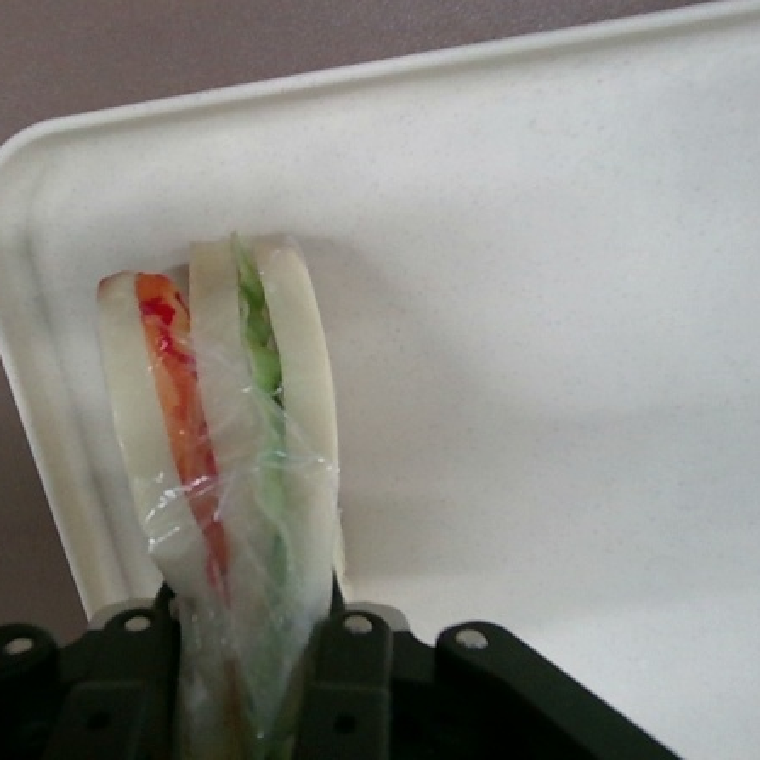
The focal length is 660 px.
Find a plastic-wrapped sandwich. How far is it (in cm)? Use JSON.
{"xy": [220, 378], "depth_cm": 13.9}
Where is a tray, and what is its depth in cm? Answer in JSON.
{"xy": [573, 233], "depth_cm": 17.0}
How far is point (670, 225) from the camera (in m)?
0.167
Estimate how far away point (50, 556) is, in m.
0.226
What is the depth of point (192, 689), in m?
0.112
